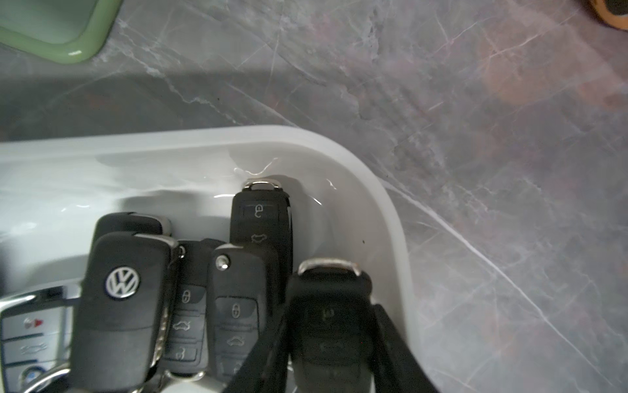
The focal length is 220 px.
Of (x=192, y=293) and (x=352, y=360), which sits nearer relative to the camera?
(x=352, y=360)

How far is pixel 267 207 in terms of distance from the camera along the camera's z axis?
12.0 cm

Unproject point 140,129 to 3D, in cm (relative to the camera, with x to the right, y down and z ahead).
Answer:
(-11.1, -3.5, 13.3)

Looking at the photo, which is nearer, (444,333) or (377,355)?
(377,355)

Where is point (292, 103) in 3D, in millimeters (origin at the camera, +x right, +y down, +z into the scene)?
(-21, -55, 147)

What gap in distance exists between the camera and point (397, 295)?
3.40 inches

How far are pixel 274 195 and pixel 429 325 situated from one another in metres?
0.134

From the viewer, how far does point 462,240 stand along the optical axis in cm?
15.8

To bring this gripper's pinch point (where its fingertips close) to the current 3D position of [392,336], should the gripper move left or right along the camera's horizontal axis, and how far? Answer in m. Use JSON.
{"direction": "right", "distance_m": 0.022}

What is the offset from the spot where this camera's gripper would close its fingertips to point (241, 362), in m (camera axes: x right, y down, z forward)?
(-0.038, 0.021, 0.005)

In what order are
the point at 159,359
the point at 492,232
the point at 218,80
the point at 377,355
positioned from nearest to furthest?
the point at 377,355
the point at 159,359
the point at 218,80
the point at 492,232

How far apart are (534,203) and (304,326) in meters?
0.193

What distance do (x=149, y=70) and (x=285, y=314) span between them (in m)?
0.155

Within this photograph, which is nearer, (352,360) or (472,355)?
(352,360)

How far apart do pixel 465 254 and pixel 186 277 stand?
6.97 inches

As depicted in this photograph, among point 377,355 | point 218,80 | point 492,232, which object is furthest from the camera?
point 492,232

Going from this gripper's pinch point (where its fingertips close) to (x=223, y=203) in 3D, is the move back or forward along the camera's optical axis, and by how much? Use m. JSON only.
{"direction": "forward", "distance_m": 0.037}

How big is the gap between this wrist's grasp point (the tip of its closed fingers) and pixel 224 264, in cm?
5.0

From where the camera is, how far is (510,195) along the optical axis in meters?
0.165

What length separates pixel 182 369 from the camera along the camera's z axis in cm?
10.7

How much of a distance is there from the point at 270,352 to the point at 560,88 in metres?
0.265

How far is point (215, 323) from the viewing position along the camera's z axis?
0.327 ft

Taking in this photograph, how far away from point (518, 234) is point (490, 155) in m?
0.059

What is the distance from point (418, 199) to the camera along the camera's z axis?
0.510 feet

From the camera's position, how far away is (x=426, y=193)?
0.513 ft

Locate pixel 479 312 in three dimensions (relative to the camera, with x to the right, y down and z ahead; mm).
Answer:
(111, 81, 157)

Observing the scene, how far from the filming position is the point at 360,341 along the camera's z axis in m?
0.077
